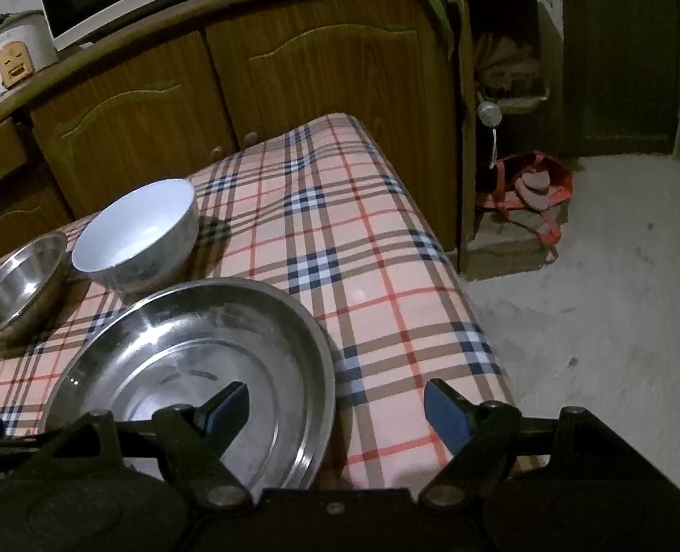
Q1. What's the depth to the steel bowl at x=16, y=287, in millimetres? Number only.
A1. 339

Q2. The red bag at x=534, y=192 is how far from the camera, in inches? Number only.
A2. 33.0

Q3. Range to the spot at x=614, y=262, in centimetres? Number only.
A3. 82.3

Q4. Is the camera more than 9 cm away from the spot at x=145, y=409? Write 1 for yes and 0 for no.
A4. 1

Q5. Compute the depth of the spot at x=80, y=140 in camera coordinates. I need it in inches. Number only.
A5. 20.5

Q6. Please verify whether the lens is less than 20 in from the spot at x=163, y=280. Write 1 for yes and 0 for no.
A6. 1

